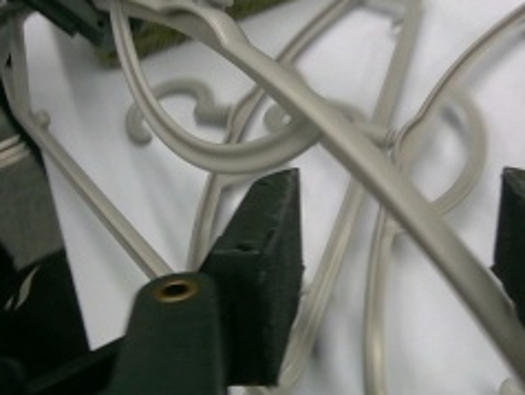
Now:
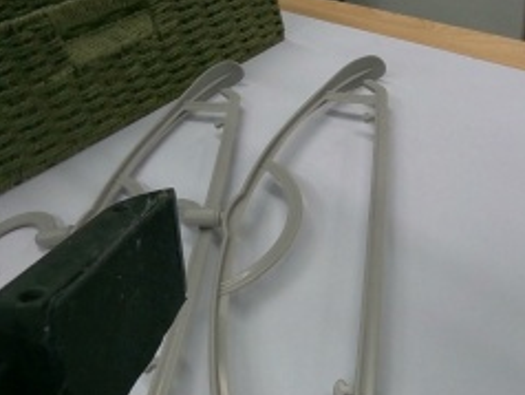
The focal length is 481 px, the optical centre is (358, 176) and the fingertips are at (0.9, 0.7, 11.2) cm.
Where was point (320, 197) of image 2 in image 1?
[505, 139]
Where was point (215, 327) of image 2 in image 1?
[375, 270]
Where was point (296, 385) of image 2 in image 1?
[454, 363]
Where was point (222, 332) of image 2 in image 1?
[381, 278]
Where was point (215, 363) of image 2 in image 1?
[370, 313]
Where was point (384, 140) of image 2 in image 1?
out of view
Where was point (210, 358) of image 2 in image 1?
[366, 303]
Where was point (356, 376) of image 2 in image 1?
out of view
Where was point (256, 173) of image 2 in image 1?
[437, 96]
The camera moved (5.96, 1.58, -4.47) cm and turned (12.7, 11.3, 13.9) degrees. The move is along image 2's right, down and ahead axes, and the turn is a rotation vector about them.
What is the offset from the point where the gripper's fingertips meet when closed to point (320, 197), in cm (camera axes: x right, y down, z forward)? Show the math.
Same point in image 1: (505, 139)
Lens distortion: small
With the camera's turn undone = (505, 139) rotated by (-12.7, -11.3, -13.9) degrees = (407, 223)
Disparity in x = 407 − 320 = 87 px
Pixels from centre = 407 − 358 = 49 px
Depth = (focal length × move right − pixels from centre × move ahead) ÷ disparity = (481 × 5.96 − 49 × (-4.47)) ÷ 87 = (2866.76 − (-219.03)) ÷ 87 = 3085.79 ÷ 87 = 35.5 cm
Right of the camera = (x − centre x) × depth ÷ focal length = (320 − 358) × 35.5 ÷ 481 = -2.8 cm
Down from the camera = (y − centre y) × depth ÷ focal length = (197 − 176) × 35.5 ÷ 481 = 1.5 cm
Offset = (right, down, depth) − fingertips = (-2.8, 1.5, 35.5) − (0.9, 0.7, 11.2) = (-3.7, 0.8, 24.3) cm
Between the fingers? no
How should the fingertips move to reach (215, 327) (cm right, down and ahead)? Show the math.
Same point in image 1: (375, 270)
Lens distortion: small
With the camera's turn undone = (375, 270) rotated by (-12.7, -11.3, -13.9) degrees = (316, 393)
Disparity in x = 316 − 215 = 101 px
Pixels from centre = 316 − 358 = -42 px
Depth = (focal length × move right − pixels from centre × move ahead) ÷ disparity = (481 × 5.96 − (-42) × (-4.47)) ÷ 101 = (2866.76 − 187.74) ÷ 101 = 2679.02 ÷ 101 = 26.5 cm
Right of the camera = (x − centre x) × depth ÷ focal length = (215 − 358) × 26.5 ÷ 481 = -7.9 cm
Down from the camera = (y − centre y) × depth ÷ focal length = (327 − 176) × 26.5 ÷ 481 = 8.3 cm
Offset = (right, down, depth) − fingertips = (-7.9, 8.3, 26.5) − (0.9, 0.7, 11.2) = (-8.8, 7.6, 15.3) cm
Between the fingers? no
